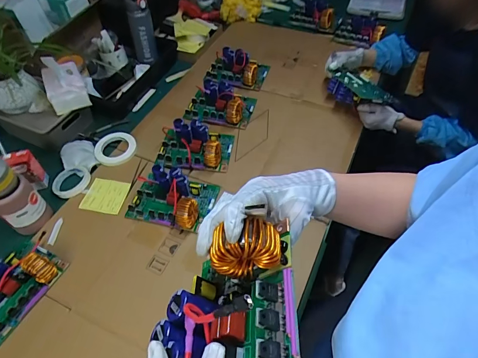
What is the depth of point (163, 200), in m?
0.759
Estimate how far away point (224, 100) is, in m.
0.956
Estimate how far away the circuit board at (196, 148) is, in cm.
88.4
